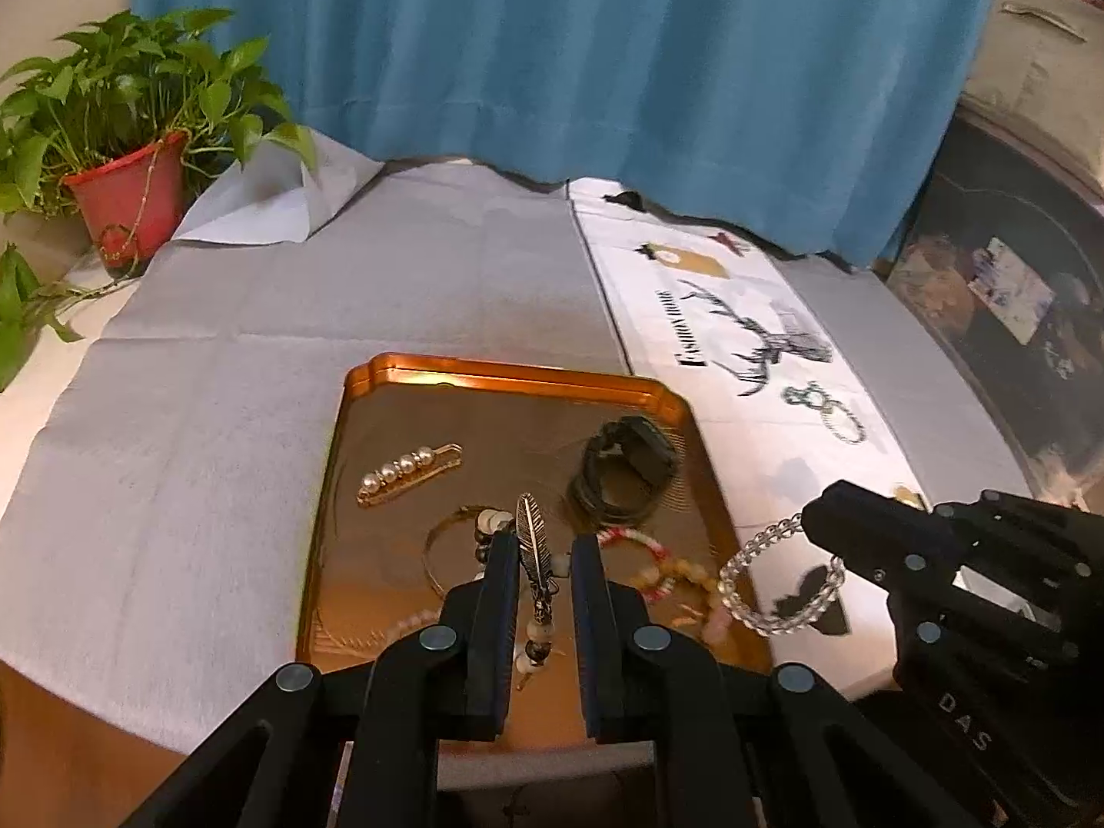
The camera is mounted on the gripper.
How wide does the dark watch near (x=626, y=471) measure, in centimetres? ~6.9 centimetres.
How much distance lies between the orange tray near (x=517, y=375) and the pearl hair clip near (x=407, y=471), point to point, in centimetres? ~11.3 centimetres.
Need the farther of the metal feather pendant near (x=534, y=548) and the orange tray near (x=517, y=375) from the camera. The orange tray.
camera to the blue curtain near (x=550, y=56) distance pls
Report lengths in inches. ~18.5 inches.
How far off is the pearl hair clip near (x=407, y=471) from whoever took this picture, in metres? ~0.280 metres.
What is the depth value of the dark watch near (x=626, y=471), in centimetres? ~30.4 centimetres.
